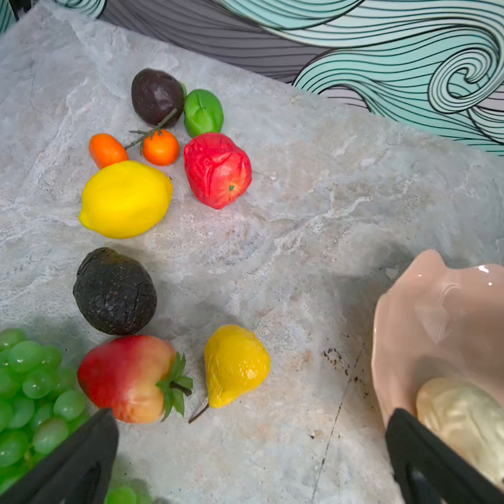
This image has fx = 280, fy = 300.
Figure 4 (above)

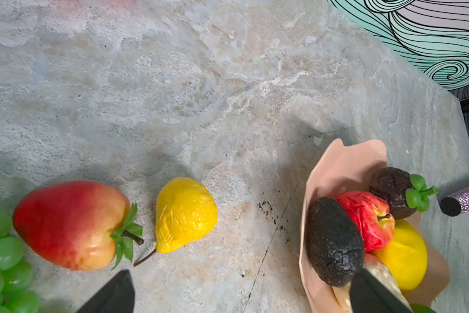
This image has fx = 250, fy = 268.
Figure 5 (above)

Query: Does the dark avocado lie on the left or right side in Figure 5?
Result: right
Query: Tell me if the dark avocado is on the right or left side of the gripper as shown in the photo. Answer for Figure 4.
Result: left
